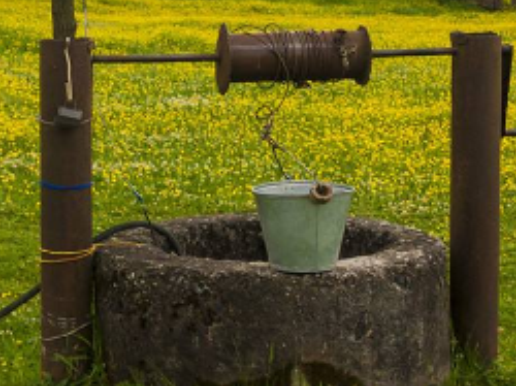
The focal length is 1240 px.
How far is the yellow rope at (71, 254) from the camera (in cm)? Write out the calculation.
Opposite edges: (40, 256), (94, 252)
Physical span: about 23.0 cm
Span in the image = sqrt((94 - 40)^2 + (256 - 252)^2) = 54 px
Depth = focal length * physical span / span in the image = 1240 * 23.0 / 54 = 528.1 cm
